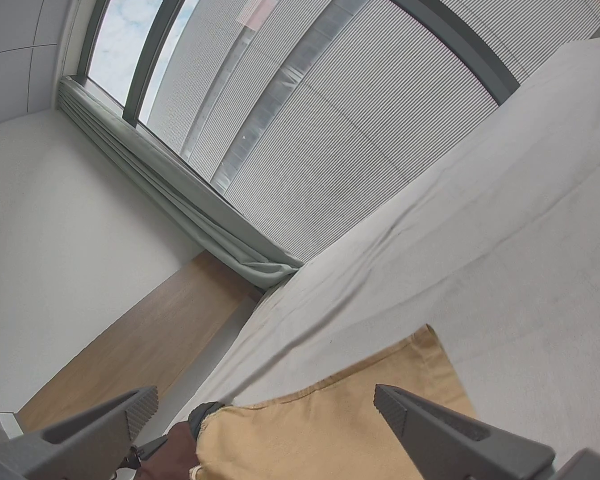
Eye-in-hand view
Input: In this photo, does the surface at (x=192, y=291) lie less than 19 in from the point the shot was taken from?
Output: Nope
Input: In this photo, does the surface at (x=437, y=99) lie less than 18 in from the point the shot was taken from?
Output: Nope
Input: In this photo, does the surface at (x=107, y=87) lie less than 40 in from the point the shot was taken from?
Output: Nope
